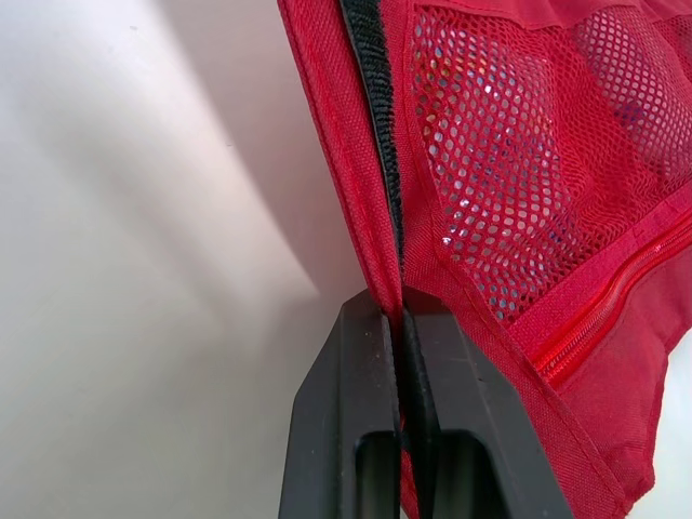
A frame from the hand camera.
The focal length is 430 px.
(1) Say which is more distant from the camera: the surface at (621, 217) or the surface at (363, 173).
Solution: the surface at (621, 217)
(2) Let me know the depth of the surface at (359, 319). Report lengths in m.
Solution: around 0.073 m
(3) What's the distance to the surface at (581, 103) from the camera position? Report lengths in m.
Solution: around 0.151 m
